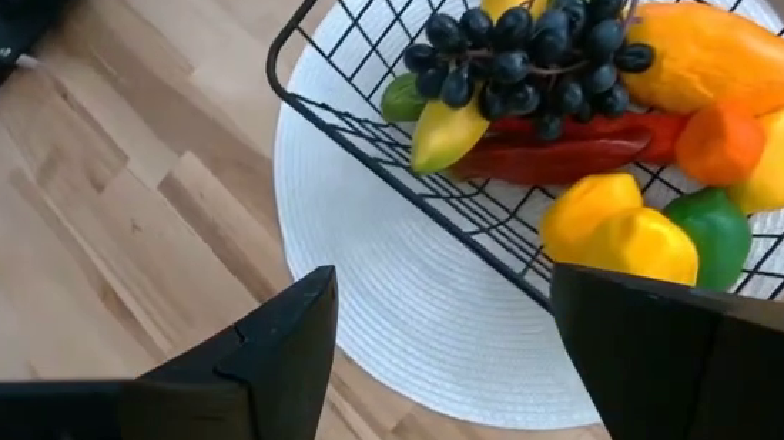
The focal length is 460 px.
Operator question: is the mango at column 716, row 53 to the gripper's left in this view?
Answer: No
How much approach distance remains between the fingertips and the mango at column 716, row 53?
Answer: Approximately 0.168 m
